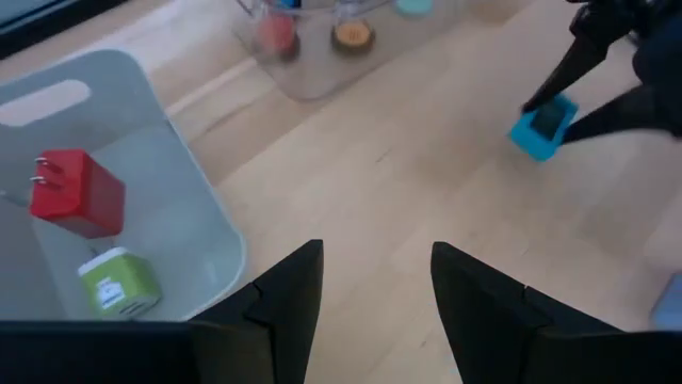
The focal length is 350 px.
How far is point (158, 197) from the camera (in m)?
0.278
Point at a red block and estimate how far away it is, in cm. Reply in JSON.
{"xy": [74, 192], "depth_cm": 21.5}
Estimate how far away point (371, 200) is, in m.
0.291
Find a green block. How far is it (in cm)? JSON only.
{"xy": [117, 283], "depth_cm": 21.8}
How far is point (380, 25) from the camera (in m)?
0.374
